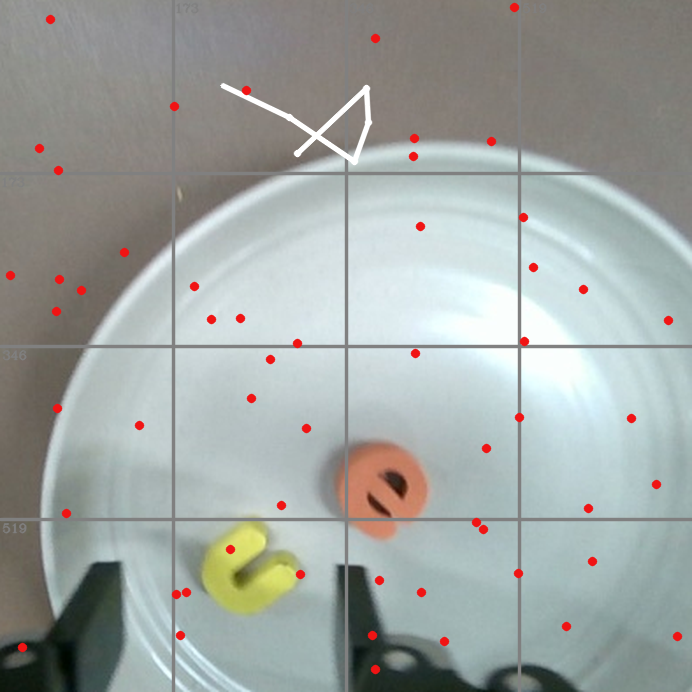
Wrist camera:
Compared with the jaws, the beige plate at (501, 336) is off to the right.
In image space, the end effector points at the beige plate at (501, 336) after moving up.
